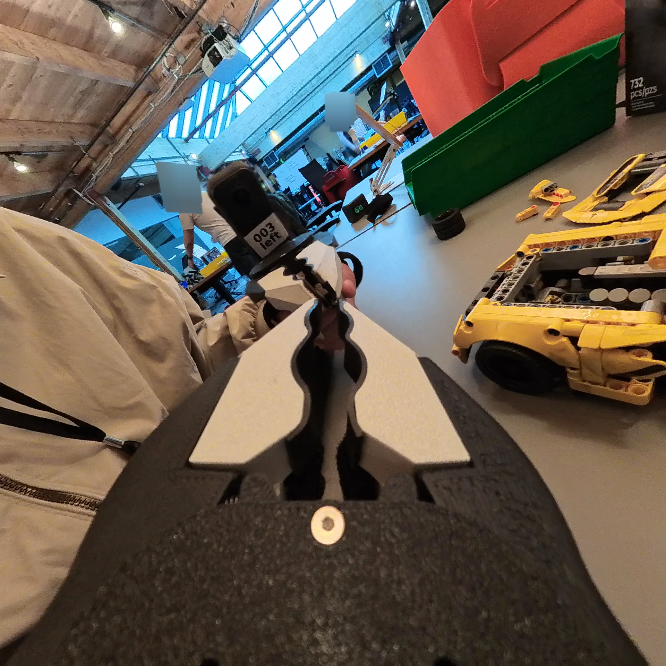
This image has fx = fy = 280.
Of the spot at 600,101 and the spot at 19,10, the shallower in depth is the spot at 600,101.
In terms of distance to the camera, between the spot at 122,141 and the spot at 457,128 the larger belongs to the spot at 122,141.
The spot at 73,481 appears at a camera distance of 21.3 centimeters.
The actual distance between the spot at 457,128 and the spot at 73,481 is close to 78.6 centimeters.
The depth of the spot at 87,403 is 24.1 centimeters.
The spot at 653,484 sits 12.4 centimeters from the camera.
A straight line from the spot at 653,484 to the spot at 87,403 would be 37.2 centimeters long.
